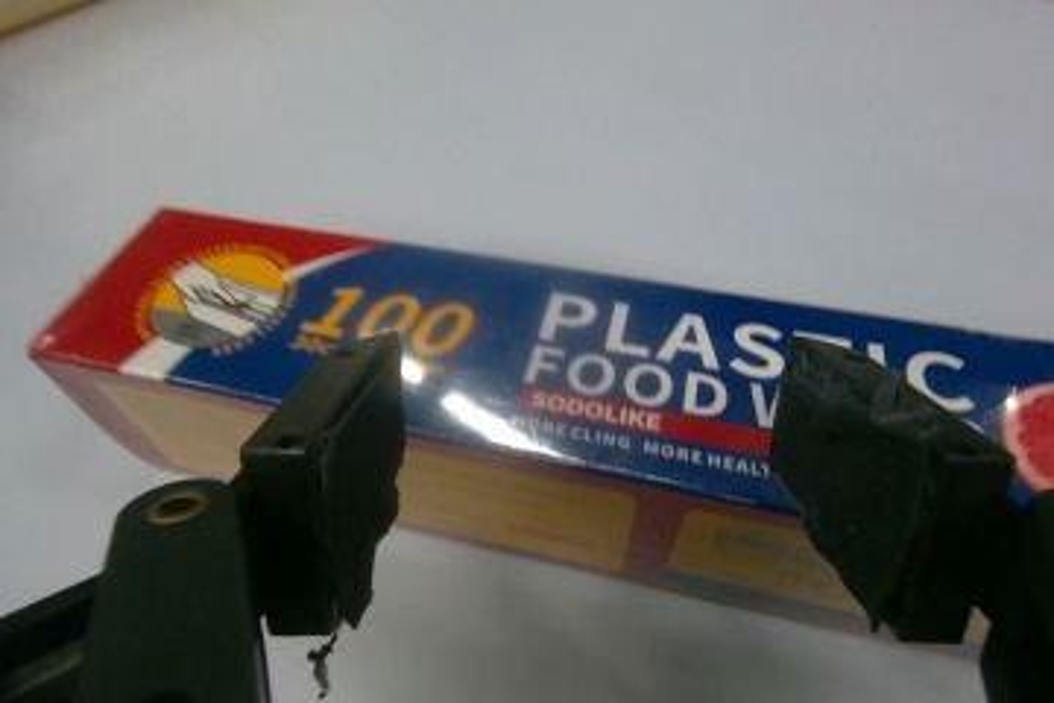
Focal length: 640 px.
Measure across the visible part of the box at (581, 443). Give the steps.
Real size ~ 6.8 cm
Endpoints: (563, 560), (607, 276)
Size in pixels = sqrt((607 - 563)**2 + (560 - 276)**2) = 287 px
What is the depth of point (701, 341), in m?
0.134
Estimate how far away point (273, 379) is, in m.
0.133
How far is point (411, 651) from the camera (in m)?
0.150
